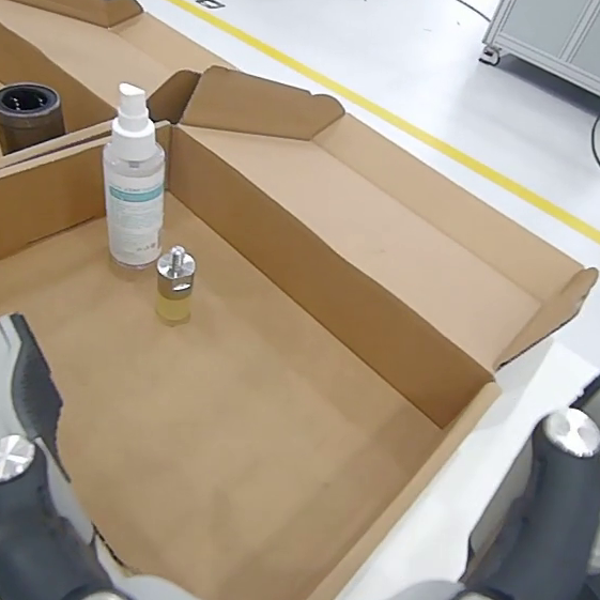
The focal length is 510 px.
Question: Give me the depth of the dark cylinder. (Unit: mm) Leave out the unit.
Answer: 380

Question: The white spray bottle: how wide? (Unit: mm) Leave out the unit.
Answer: 39

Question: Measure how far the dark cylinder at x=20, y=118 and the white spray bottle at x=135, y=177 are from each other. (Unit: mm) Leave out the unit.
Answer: 127

